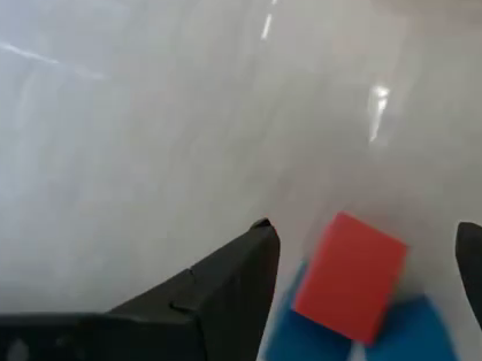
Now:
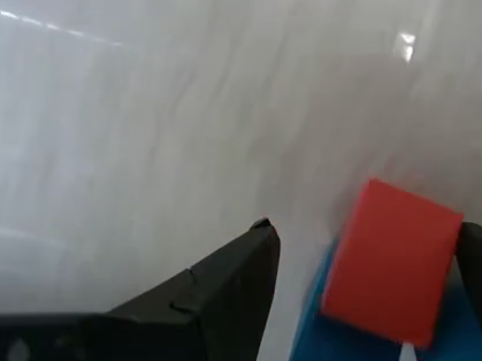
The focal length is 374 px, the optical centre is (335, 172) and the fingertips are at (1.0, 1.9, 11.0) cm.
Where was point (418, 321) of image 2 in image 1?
[368, 325]
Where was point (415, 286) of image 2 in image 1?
[366, 295]
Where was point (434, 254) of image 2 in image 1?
[387, 275]
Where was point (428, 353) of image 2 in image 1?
[372, 351]
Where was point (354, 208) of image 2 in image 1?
[325, 236]
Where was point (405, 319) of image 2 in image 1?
[359, 322]
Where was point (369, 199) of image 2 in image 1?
[340, 227]
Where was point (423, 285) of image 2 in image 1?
[376, 297]
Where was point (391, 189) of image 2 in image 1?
[357, 221]
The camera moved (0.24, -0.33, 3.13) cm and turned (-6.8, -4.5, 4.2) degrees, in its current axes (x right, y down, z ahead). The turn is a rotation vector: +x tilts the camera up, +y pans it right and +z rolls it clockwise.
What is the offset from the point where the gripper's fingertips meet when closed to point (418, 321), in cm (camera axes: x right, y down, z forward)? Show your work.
Same point in image 1: (368, 325)
Lens distortion: small
Without the rotation = (368, 325) rotated by (6.8, 4.5, -4.2) degrees = (405, 273)
Disparity in y = 273 - 321 = -48 px
Pixels from centre = 273 - 172 = 101 px
Depth = (focal length · move down - pixels from centre · move ahead) / disparity = (374 · (-0.33) - 101 · 3.13) / (-48) = (-123.42 - 316.13) / (-48) = -439.55 / (-48) = 9.2 cm
Right of the camera = (x - centre x) · depth / focal length = (418 - 335) · 9.2 / 374 = 2.0 cm
Down from the camera = (y - centre y) · depth / focal length = (321 - 172) · 9.2 / 374 = 3.7 cm
Offset = (right, down, depth) - fingertips = (2.0, 3.7, 9.2) - (1.0, 1.9, 11.0) = (1.0, 1.8, -1.8) cm
Would closing now pinch that exact spot? maybe
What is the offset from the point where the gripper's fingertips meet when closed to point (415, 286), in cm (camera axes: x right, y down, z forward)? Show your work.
Same point in image 1: (366, 295)
Lens distortion: small
Without the rotation = (366, 295) rotated by (6.8, 4.5, -4.2) degrees = (402, 245)
Disparity in y = 245 - 286 = -41 px
Pixels from centre = 245 - 172 = 73 px
Depth = (focal length · move down - pixels from centre · move ahead) / disparity = (374 · (-0.33) - 73 · 3.13) / (-41) = (-123.42 - 228.49) / (-41) = -351.91 / (-41) = 8.6 cm
Right of the camera = (x - centre x) · depth / focal length = (415 - 335) · 8.6 / 374 = 1.8 cm
Down from the camera = (y - centre y) · depth / focal length = (286 - 172) · 8.6 / 374 = 2.6 cm
Offset = (right, down, depth) - fingertips = (1.8, 2.6, 8.6) - (1.0, 1.9, 11.0) = (0.8, 0.7, -2.4) cm
Would closing now pinch that exact spot? yes
